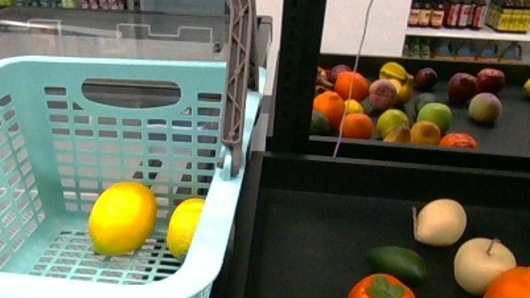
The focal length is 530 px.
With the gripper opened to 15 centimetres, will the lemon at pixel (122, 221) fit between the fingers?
Yes.

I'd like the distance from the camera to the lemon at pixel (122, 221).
About 52.6 centimetres.

